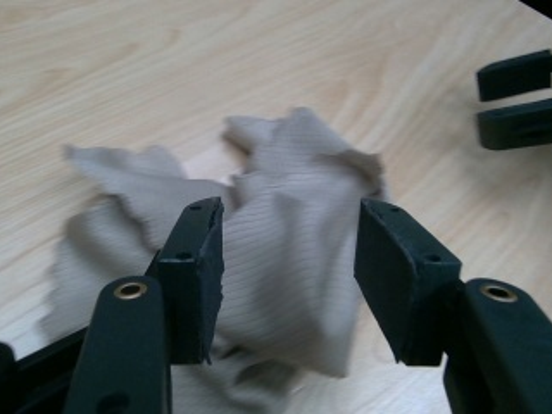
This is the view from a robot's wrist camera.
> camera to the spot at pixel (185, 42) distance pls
24.6 cm
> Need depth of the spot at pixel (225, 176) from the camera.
19.3 cm
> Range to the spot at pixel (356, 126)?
23.6 cm
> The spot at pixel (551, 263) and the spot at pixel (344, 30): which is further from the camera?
The spot at pixel (344, 30)
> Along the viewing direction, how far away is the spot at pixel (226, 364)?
13.3 cm
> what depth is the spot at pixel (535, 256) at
21.2 cm
